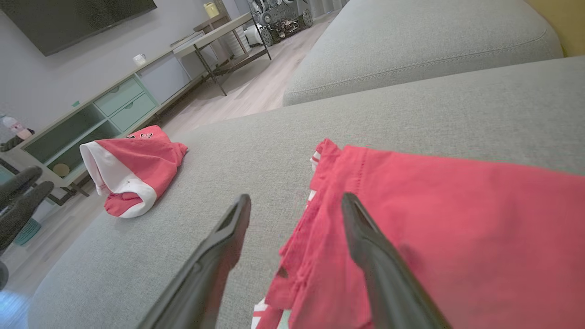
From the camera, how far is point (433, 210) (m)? around 0.097 m
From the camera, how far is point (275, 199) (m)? around 0.227 m
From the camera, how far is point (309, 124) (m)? around 0.313 m
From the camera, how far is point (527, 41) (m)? around 0.347 m
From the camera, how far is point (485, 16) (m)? around 0.404 m
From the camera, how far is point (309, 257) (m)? around 0.125 m
